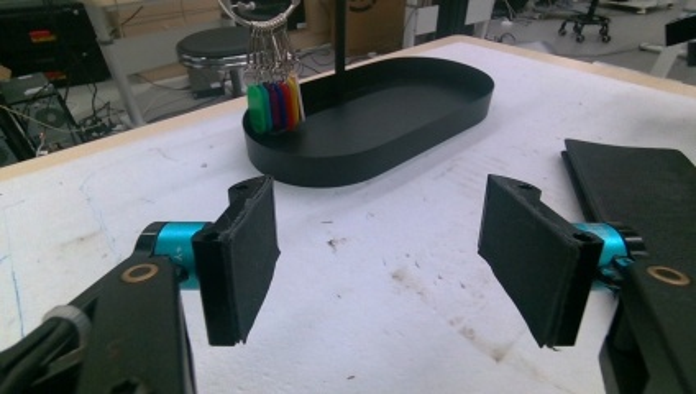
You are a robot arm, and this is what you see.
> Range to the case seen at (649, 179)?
27 centimeters
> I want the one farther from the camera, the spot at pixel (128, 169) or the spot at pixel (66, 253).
the spot at pixel (128, 169)
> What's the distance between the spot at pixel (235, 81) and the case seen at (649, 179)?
117 centimeters
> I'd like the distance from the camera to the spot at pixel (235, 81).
120 centimeters
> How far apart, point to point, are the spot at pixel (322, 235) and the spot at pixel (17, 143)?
140 centimeters
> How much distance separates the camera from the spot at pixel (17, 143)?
115 centimeters
